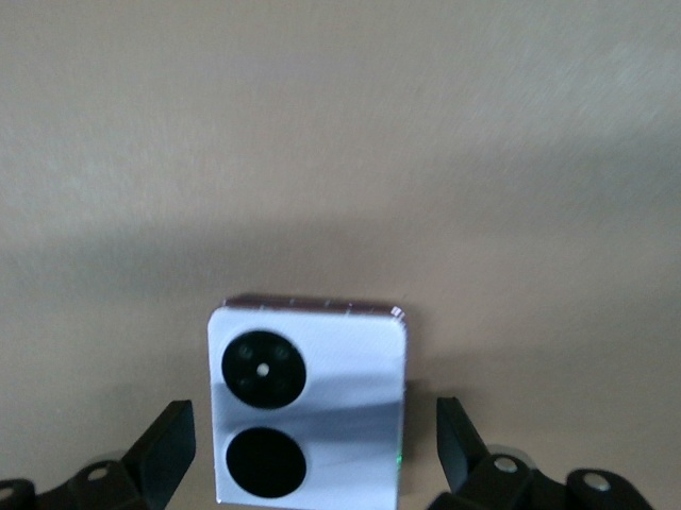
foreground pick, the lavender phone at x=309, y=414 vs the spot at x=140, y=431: the lavender phone at x=309, y=414
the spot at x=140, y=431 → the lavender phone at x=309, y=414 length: 8.4cm
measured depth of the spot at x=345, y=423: 15.4cm
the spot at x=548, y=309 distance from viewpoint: 15.6cm
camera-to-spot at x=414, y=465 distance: 17.3cm
